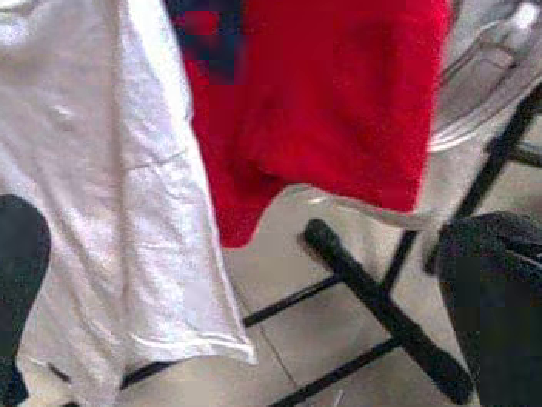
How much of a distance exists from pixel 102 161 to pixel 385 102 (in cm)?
15.8

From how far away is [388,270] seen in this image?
101.6 cm

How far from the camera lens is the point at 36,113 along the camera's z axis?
311 mm

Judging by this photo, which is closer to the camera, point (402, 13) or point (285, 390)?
point (402, 13)

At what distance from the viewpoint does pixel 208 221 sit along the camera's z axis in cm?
32.0

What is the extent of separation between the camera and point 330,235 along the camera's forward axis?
107.8 cm

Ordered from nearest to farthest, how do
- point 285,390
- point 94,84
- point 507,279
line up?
point 507,279
point 94,84
point 285,390

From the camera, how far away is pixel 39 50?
0.900 ft

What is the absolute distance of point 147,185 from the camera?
30.7 cm

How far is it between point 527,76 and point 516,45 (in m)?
0.025

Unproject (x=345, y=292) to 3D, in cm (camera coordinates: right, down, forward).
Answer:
(11.5, 14.1, 102.4)

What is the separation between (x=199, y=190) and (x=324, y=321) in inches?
27.90

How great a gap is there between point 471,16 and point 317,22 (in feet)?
0.597

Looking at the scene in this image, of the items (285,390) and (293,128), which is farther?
(285,390)

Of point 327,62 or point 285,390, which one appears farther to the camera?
point 285,390

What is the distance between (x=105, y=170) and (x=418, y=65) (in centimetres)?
17.3

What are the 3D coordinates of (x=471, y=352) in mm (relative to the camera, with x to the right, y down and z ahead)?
(30, 22, 99)

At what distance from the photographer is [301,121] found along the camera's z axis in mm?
391

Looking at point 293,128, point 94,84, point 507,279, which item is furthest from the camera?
point 293,128

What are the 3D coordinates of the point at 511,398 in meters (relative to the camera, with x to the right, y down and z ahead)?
(0.032, 0.026, 0.088)

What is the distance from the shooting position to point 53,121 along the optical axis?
31.2 centimetres

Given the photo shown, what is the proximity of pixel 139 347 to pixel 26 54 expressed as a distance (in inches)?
7.66

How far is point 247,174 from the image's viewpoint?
1.491 feet
